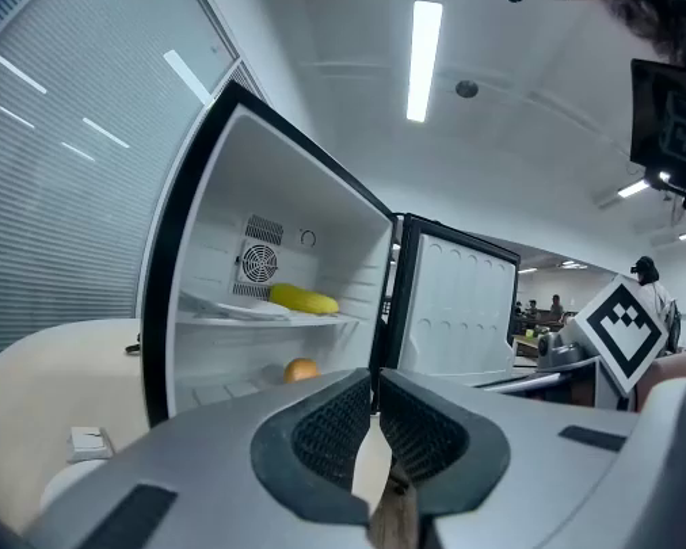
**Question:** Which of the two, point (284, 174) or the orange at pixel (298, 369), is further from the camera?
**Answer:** The orange at pixel (298, 369)

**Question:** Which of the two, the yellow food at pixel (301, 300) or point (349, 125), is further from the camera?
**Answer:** Point (349, 125)

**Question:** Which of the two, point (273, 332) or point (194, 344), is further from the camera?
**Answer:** Point (273, 332)

